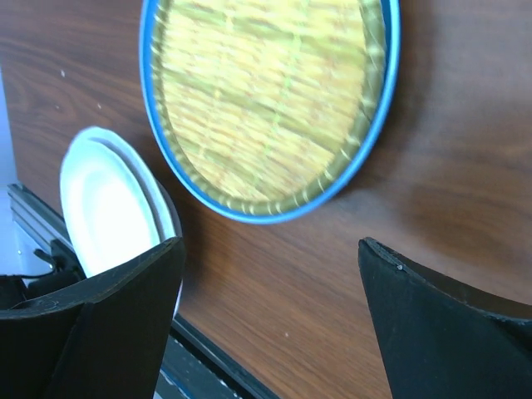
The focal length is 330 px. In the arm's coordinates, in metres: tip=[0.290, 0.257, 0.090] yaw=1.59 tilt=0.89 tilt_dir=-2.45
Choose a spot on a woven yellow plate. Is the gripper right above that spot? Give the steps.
Woven yellow plate: at (267, 86)
Going straight down, the gripper lands at: (345, 210)
Gap right in the picture ≈ -0.052 m
Gap up in the picture ≈ 0.078 m
Picture right, in the arm's axes = (cos(yaw), sin(yaw)) = (cos(1.59), sin(1.59)) = (-0.019, 1.000)
Picture up, in the arm's axes = (-sin(yaw), cos(yaw)) = (-1.000, -0.019)
Move = gap right * picture right + gap up * picture up = -0.052 * (-0.019, 1.000) + 0.078 * (-1.000, -0.019) = (-0.077, -0.053) m
New position = tip + move = (0.290, 0.257) + (-0.077, -0.053) = (0.213, 0.204) m
Distance to move = sqrt((-0.077)^2 + (-0.053)^2) = 0.093 m
Lined up (within 0.02 m)? 0.093 >= 0.02, so no
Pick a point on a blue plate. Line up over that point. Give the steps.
Blue plate: at (392, 17)
Going straight down, the gripper lands at: (345, 210)
Gap right in the picture ≈ 0.031 m
Gap up in the picture ≈ 0.101 m
Picture right, in the arm's axes = (cos(yaw), sin(yaw)) = (cos(1.59), sin(1.59)) = (-0.019, 1.000)
Picture up, in the arm's axes = (-sin(yaw), cos(yaw)) = (-1.000, -0.019)
Move = gap right * picture right + gap up * picture up = 0.031 * (-0.019, 1.000) + 0.101 * (-1.000, -0.019) = (-0.102, 0.029) m
New position = tip + move = (0.290, 0.257) + (-0.102, 0.029) = (0.188, 0.286) m
Distance to move = sqrt((-0.102)^2 + 0.029^2) = 0.106 m
Lined up already (within 0.02 m)? 0.106 >= 0.02, so no
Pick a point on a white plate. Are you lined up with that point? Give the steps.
White plate: at (108, 215)
Going straight down, the gripper lands at: (345, 210)
Gap right in the picture ≈ -0.252 m
Gap up in the picture ≈ -0.037 m
Picture right, in the arm's axes = (cos(yaw), sin(yaw)) = (cos(1.59), sin(1.59)) = (-0.019, 1.000)
Picture up, in the arm's axes = (-sin(yaw), cos(yaw)) = (-1.000, -0.019)
Move = gap right * picture right + gap up * picture up = -0.252 * (-0.019, 1.000) + (-0.037) * (-1.000, -0.019) = (0.042, -0.251) m
New position = tip + move = (0.290, 0.257) + (0.042, -0.251) = (0.332, 0.006) m
Distance to move = sqrt(0.042^2 + (-0.251)^2) = 0.254 m
Lined up (within 0.02 m)? 0.254 >= 0.02, so no
